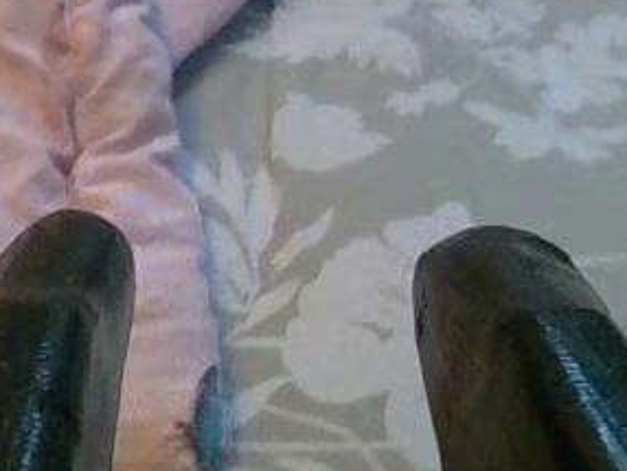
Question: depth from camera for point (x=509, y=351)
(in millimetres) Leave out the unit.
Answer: 77

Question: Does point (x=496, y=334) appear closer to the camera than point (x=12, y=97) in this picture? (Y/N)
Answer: Y

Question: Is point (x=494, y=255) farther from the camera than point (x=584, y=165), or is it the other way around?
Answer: point (x=584, y=165)

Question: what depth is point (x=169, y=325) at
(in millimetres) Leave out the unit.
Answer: 294

